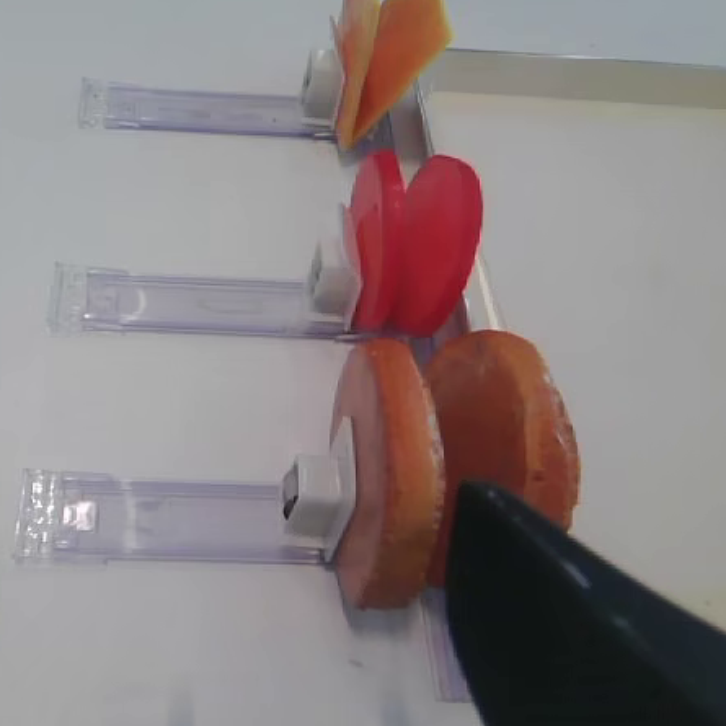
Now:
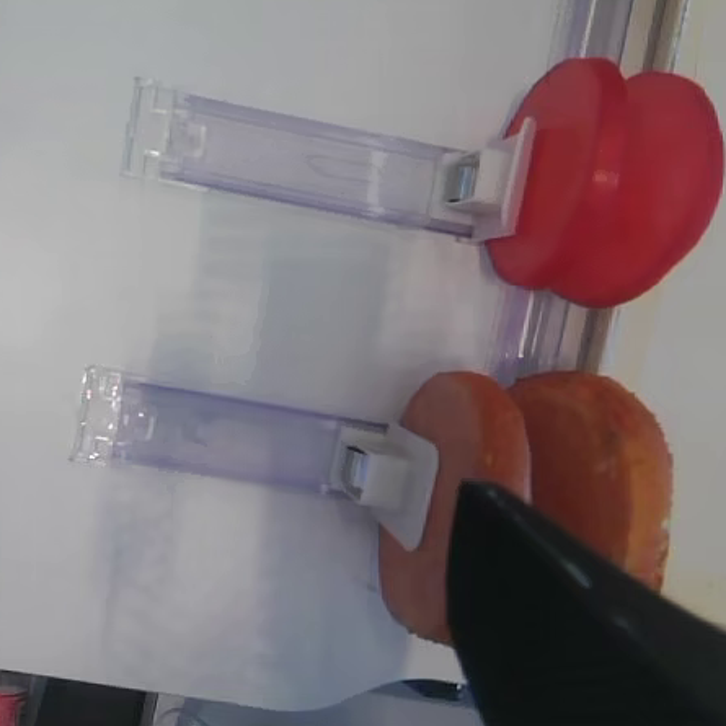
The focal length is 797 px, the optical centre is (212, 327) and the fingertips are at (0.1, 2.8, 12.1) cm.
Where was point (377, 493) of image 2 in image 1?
[312, 491]
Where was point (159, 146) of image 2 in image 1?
[79, 306]
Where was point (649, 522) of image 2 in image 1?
[534, 380]
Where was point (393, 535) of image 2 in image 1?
[343, 537]
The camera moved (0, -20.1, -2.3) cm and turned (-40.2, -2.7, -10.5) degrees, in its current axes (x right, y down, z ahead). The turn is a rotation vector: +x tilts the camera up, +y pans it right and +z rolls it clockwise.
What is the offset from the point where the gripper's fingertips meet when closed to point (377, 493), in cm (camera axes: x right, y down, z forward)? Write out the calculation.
Same point in image 1: (312, 491)
Lens distortion: small
With the camera's turn undone = (312, 491) rotated by (40.2, 2.7, 10.5) degrees = (386, -81)
Disparity in y = -81 - 493 = -574 px
Pixels from centre = -81 - 327 = -408 px
Depth = (focal length × move down - pixels from centre × move ahead) / disparity = (797 × (-20.1) - (-408) × (-2.3)) / (-574) = (-16019.7 - 938.4) / (-574) = -16958.1 / (-574) = 29.5 cm
Right of the camera = (x - centre x) × depth / focal length = (377 - 212) × 29.5 / 797 = 6.1 cm
Down from the camera = (y - centre y) × depth / focal length = (493 - 327) × 29.5 / 797 = 6.1 cm
From the fingertips = (right, down, depth) - fingertips = (6.1, 6.1, 29.5) - (0.1, 2.8, 12.1) = (6.0, 3.3, 17.4) cm
Would closing now pinch that exact spot? no
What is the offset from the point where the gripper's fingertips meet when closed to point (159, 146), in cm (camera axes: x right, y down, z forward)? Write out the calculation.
Same point in image 1: (79, 306)
Lens distortion: small
With the camera's turn undone = (79, 306) rotated by (40.2, 2.7, 10.5) degrees = (153, -410)
Disparity in y = -410 - 146 = -556 px
Pixels from centre = -410 - 327 = -737 px
Depth = (focal length × move down - pixels from centre × move ahead) / disparity = (797 × (-20.1) - (-737) × (-2.3)) / (-556) = (-16019.7 - 1695.1) / (-556) = -17714.8 / (-556) = 31.9 cm
Right of the camera = (x - centre x) × depth / focal length = (159 - 212) × 31.9 / 797 = -2.1 cm
Down from the camera = (y - centre y) × depth / focal length = (146 - 327) × 31.9 / 797 = -7.2 cm
From the fingertips = (right, down, depth) - fingertips = (-2.1, -7.2, 31.9) - (0.1, 2.8, 12.1) = (-2.2, -10.0, 19.8) cm
Would closing now pinch that exact spot? no
